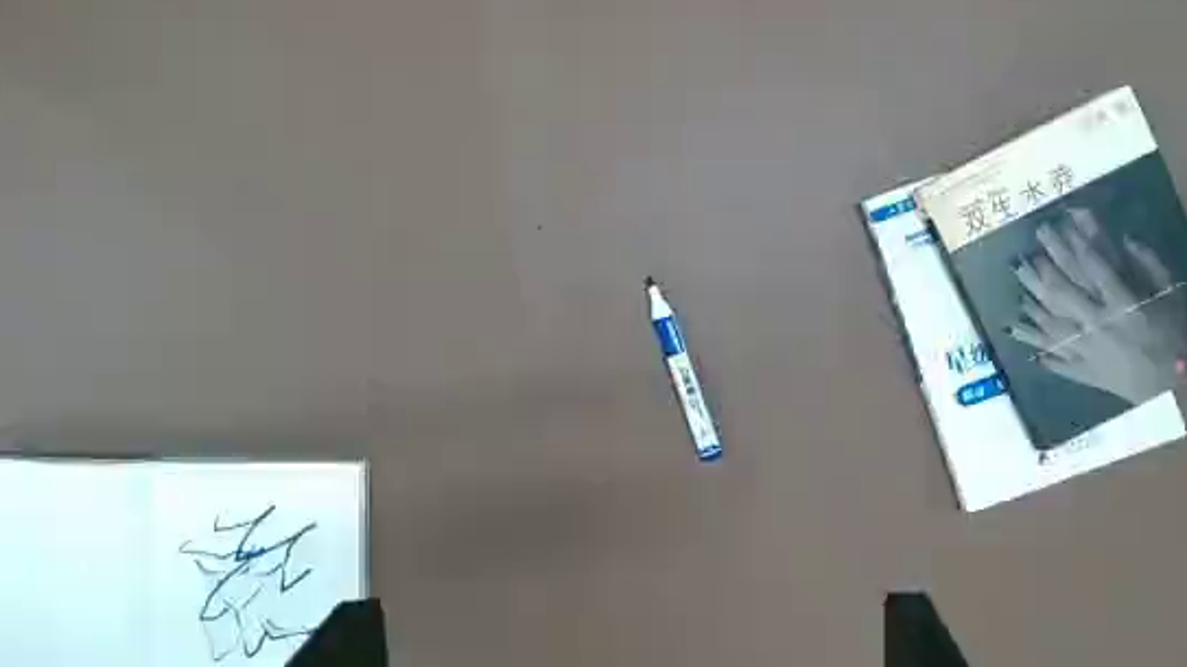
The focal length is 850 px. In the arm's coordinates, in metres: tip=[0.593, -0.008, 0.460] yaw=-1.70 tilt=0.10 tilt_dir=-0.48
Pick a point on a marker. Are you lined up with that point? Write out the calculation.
Marker: at (687, 370)
Going straight down, the gripper lands at: (657, 368)
Gap right in the image ≈ 0.021 m
Gap up in the image ≈ -0.001 m
Image right, in the arm's axes = (cos(yaw), sin(yaw)) = (cos(-1.70), sin(-1.70)) = (-0.129, -0.992)
Image up, in the arm's axes = (-sin(yaw), cos(yaw)) = (0.992, -0.129)
Move = gap right × image right + gap up × image up = 0.021 × (-0.129, -0.992) + (-0.001) × (0.992, -0.129) = (-0.004, -0.021) m
Goal = tip + move = (0.593, -0.008) + (-0.004, -0.021) = (0.589, -0.029) m
Distance to move = √((-0.004)² + (-0.021)²) = 0.021 m
Lined up (within 0.02 m)? 0.021 ≥ 0.02, so no
